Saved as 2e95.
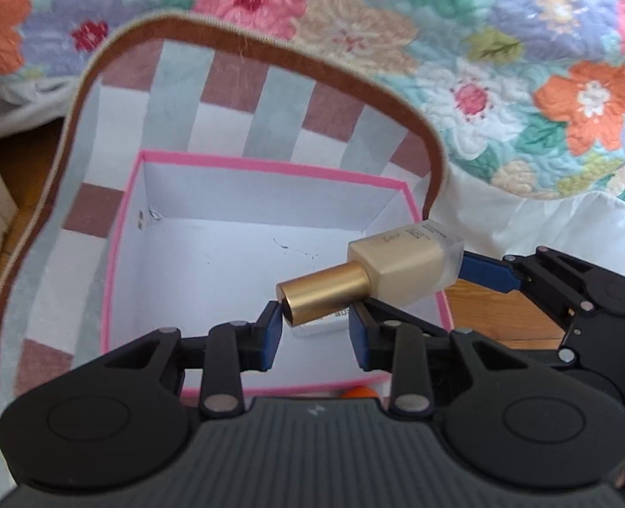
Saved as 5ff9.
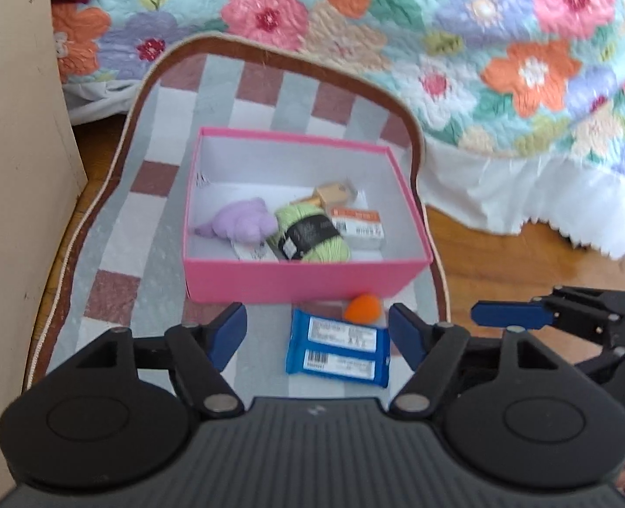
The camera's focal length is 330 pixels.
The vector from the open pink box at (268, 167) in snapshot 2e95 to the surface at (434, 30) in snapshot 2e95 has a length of 222 mm.
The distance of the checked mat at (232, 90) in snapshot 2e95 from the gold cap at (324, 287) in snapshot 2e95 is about 307 mm.
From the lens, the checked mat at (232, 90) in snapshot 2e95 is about 353 mm away.
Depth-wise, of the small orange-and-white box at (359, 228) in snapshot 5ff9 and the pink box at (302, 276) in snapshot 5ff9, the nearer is the pink box.
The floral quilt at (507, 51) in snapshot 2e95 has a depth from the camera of 240 mm.
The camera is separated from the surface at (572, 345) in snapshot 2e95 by 100 mm.
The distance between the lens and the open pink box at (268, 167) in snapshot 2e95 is 306 mm.
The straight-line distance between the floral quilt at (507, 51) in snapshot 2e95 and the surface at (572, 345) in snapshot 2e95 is 295 mm.
